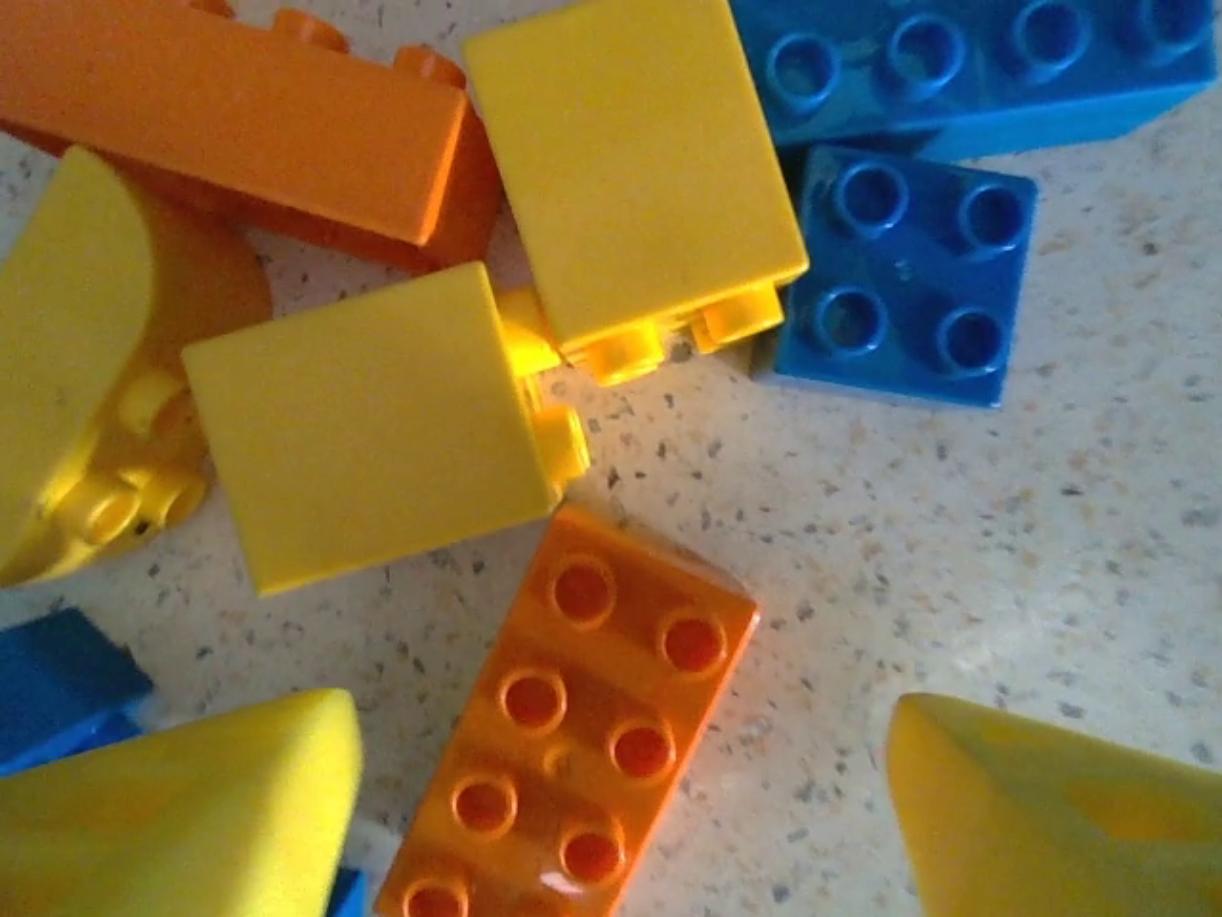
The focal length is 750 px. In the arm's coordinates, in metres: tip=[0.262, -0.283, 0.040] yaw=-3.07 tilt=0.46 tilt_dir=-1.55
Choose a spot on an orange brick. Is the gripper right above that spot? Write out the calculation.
Orange brick: at (573, 746)
Spot straight below the gripper: (619, 708)
Offset right in the picture ≈ -0.006 m
Offset up in the picture ≈ -0.006 m
Picture right, in the arm's axes = (cos(yaw), sin(yaw)) = (cos(-3.07), sin(-3.07)) = (-0.997, -0.072)
Picture up, in the arm's axes = (-sin(yaw), cos(yaw)) = (0.072, -0.997)
Move = offset right × picture right + offset up × picture up = -0.006 × (-0.997, -0.072) + (-0.006) × (0.072, -0.997) = (0.006, 0.006) m
Goal = tip + move = (0.262, -0.283) + (0.006, 0.006) = (0.268, -0.277) m
Length of the move = √(0.006² + 0.006²) = 0.008 m
Lined up (within 0.02 m)? 0.008 < 0.02, so yes
